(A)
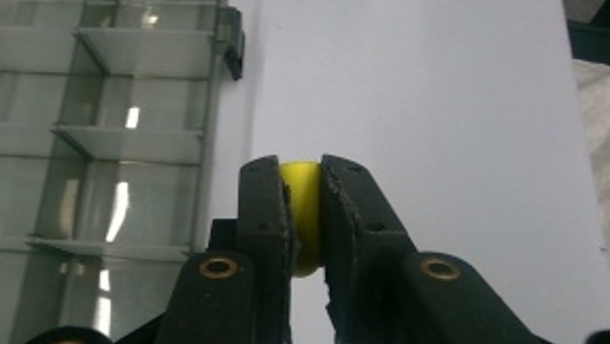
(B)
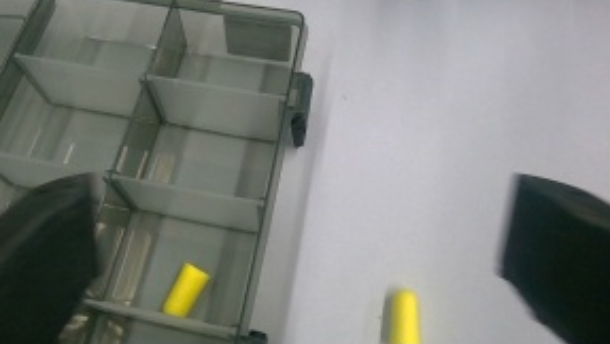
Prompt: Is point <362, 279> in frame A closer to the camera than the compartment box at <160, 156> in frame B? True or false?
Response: true

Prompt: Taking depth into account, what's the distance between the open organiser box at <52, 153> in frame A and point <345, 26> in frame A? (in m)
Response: 0.167 meters

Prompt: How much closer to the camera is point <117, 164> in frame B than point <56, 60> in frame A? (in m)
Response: 0.041 meters

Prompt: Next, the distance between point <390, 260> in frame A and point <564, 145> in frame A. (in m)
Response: 0.211 meters

